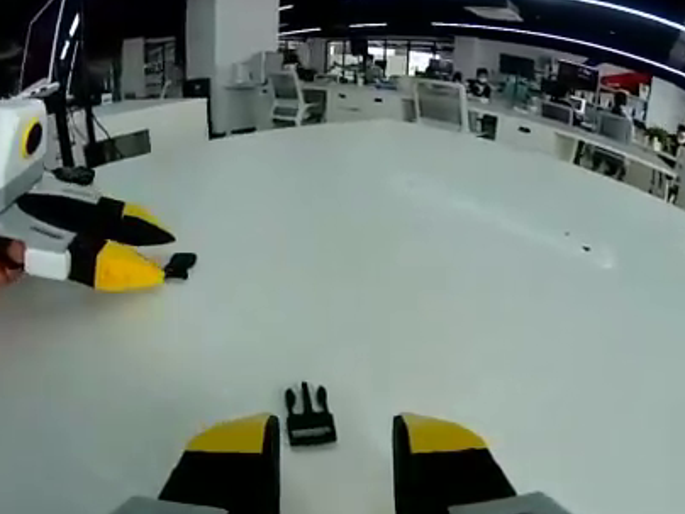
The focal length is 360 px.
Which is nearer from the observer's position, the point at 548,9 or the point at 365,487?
the point at 365,487

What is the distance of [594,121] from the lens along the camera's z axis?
3151mm

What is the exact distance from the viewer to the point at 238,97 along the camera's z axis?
4.263 metres

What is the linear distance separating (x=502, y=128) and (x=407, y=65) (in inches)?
142.85

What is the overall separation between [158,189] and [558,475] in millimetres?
481

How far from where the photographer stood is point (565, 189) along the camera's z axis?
1.621 feet

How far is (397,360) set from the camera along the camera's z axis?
17.7cm

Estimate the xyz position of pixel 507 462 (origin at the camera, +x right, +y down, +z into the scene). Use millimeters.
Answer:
(71, 87, 121)

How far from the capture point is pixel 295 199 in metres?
0.376

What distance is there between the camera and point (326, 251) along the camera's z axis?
0.274 meters

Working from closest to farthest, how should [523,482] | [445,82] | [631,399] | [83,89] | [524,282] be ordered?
1. [523,482]
2. [631,399]
3. [524,282]
4. [83,89]
5. [445,82]

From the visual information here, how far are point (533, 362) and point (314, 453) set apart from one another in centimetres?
12.8

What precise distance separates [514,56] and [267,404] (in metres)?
5.901

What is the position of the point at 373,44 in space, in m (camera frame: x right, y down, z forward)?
(0.505, -3.382, 4.941)

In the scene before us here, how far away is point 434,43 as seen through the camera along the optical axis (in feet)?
15.564

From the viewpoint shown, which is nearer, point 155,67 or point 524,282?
point 524,282

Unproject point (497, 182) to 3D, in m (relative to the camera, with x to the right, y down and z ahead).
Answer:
(0.227, -0.110, 0.478)

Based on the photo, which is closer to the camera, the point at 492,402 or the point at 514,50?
the point at 492,402

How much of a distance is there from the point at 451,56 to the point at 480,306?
228.05 inches

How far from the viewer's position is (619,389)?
0.148 m

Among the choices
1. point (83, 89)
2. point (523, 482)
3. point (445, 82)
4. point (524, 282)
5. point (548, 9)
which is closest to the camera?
point (523, 482)

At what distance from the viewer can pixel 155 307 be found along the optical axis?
0.667 feet

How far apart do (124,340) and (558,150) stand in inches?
96.95
